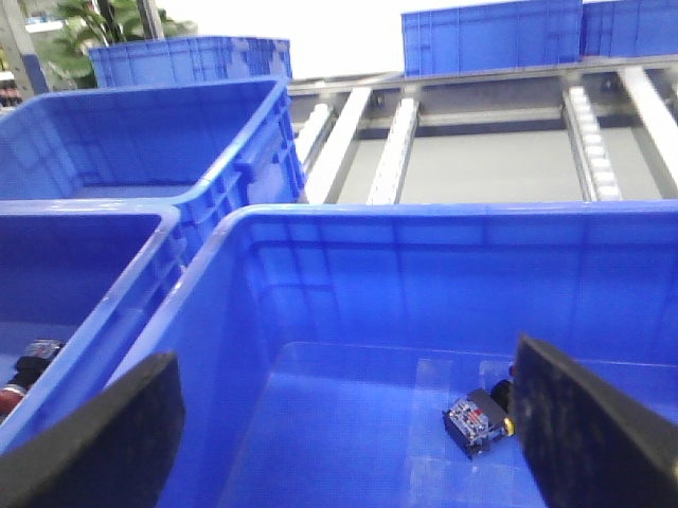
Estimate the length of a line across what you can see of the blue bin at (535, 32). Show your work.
Real size ~ 42.5 cm
Edges: (404, 44), (579, 29)
Size in pixels = sqrt((579 - 404)**2 + (44 - 29)**2) = 176 px
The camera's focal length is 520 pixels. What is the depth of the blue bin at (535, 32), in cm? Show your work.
Depth = focal length * real size / size in pixels = 520 * 42.5 / 176 = 125.6 cm
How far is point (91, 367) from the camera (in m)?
0.350
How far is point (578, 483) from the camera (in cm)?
8.9
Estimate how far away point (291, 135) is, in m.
0.720
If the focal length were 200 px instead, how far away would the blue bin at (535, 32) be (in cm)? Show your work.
Depth = focal length * real size / size in pixels = 200 * 42.5 / 176 = 48.3 cm
